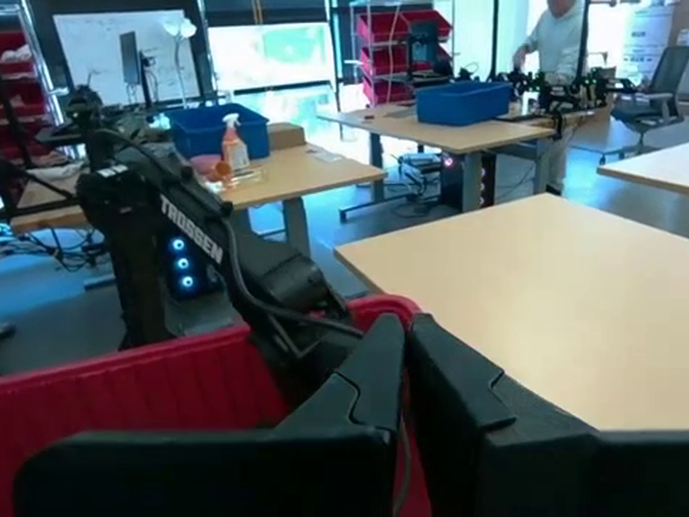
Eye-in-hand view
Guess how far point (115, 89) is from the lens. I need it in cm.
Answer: About 364 cm
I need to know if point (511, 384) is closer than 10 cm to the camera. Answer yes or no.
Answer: Yes
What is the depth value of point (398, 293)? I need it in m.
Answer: About 0.97 m
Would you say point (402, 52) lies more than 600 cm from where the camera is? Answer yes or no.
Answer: No
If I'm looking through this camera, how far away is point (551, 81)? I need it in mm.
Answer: About 3199 mm
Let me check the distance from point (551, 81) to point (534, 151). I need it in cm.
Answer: About 54 cm
